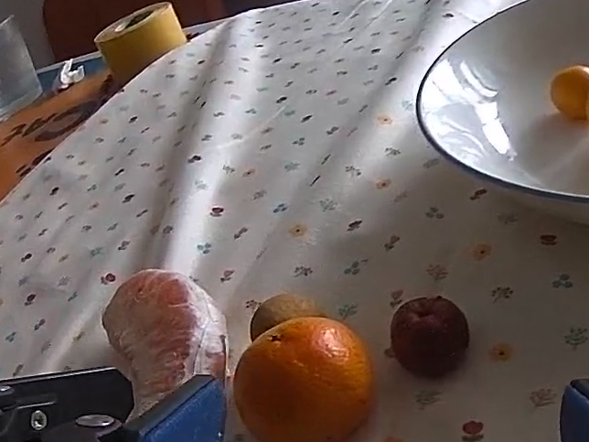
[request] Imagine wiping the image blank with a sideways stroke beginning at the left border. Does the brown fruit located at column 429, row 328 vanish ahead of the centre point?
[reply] No.
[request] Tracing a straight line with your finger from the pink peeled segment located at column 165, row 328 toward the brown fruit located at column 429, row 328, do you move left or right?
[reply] Right.
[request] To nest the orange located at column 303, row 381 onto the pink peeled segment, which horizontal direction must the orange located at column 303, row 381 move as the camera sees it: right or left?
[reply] Left.
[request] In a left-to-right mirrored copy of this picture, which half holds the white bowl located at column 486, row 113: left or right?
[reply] Left.
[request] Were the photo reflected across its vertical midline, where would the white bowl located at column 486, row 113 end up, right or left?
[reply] Left.
